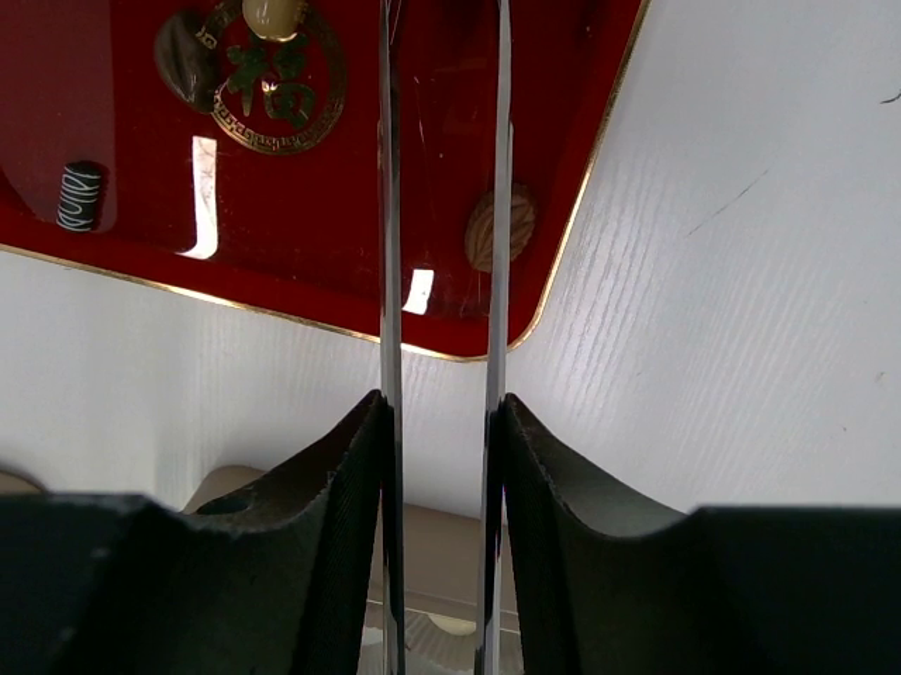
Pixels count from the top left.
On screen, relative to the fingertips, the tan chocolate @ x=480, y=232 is higher.
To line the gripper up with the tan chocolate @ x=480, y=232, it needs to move 1.3 cm right.
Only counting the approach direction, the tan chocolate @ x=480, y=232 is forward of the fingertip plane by 7.9 cm.
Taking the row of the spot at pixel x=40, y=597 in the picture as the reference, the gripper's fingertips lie above it.
